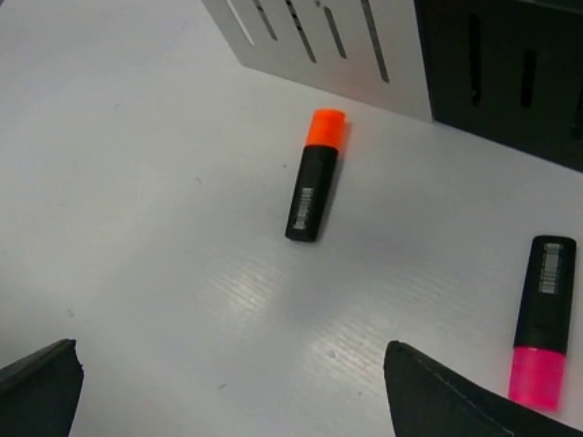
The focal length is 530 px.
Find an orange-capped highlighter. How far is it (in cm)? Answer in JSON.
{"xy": [325, 137], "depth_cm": 39.9}
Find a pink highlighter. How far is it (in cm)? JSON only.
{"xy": [547, 295], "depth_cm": 30.6}
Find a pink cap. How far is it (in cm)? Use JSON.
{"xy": [539, 370], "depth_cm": 29.5}
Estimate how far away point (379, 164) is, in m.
0.391
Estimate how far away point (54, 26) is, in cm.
60.9
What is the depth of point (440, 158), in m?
0.374
